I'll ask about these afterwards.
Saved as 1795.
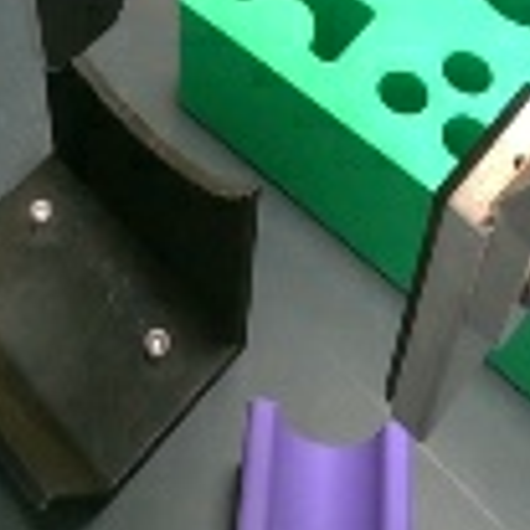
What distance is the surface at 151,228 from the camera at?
Somewhere near 34.0 centimetres.

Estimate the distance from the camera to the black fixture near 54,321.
I'd say 33.0 centimetres.

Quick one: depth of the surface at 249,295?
It's 32.1 centimetres away.

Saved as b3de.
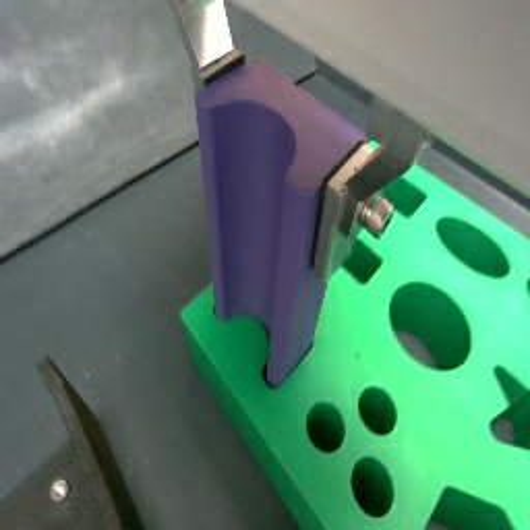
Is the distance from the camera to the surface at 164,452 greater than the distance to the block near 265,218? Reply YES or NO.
YES.

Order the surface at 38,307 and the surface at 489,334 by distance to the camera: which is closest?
The surface at 489,334.

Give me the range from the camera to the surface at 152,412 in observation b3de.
Around 23.2 centimetres.

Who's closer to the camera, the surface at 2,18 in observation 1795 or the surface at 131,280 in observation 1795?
The surface at 131,280 in observation 1795 is closest.

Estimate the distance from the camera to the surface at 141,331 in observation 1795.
33.2 centimetres.

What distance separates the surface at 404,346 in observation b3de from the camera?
Estimated at 25.2 centimetres.

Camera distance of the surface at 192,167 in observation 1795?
30.5 centimetres, roughly.

